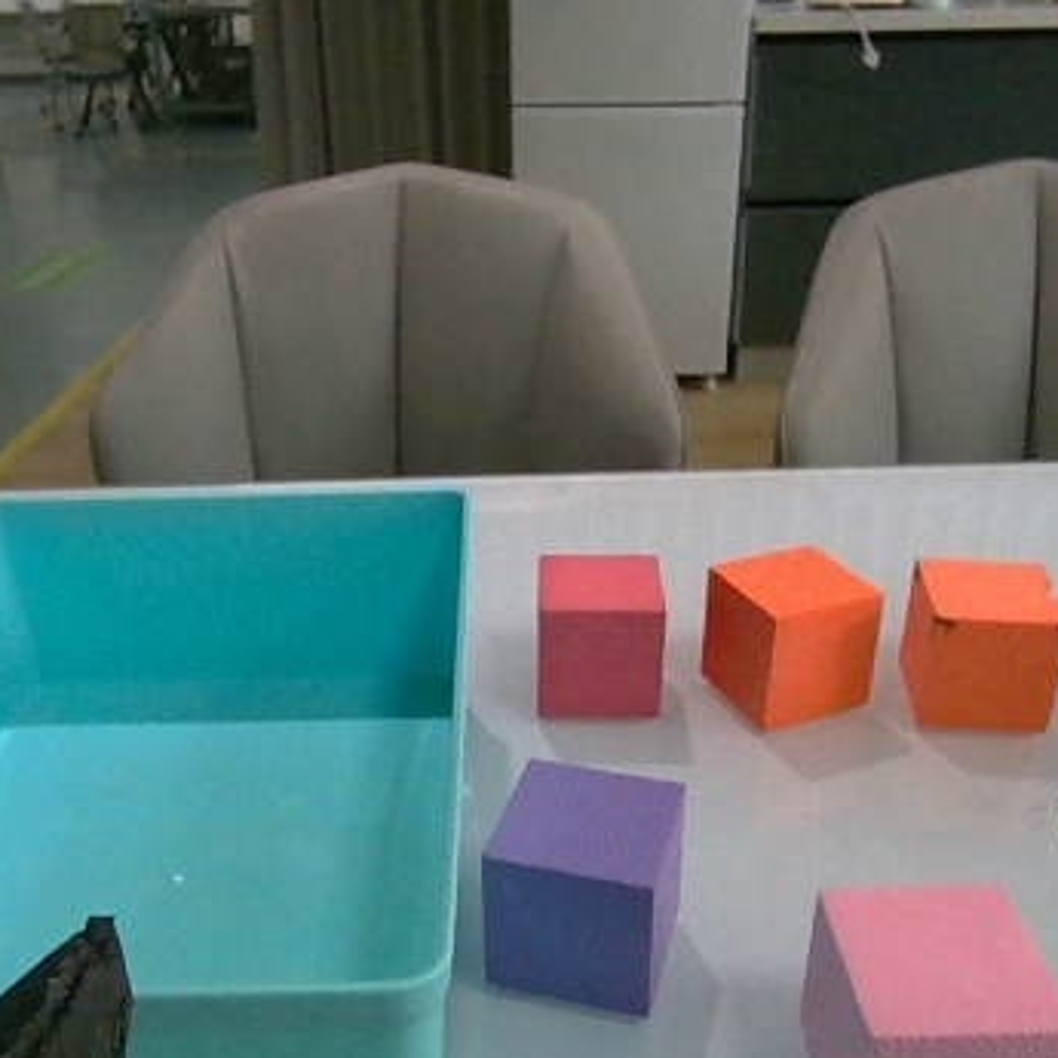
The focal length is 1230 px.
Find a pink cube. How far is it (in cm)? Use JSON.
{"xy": [599, 602], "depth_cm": 56.4}
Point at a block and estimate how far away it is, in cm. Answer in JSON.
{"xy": [943, 1031], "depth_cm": 33.7}
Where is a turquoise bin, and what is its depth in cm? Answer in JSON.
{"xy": [157, 713], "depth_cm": 60.2}
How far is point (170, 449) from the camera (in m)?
0.99
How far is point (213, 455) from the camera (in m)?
1.02
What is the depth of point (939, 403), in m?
1.02
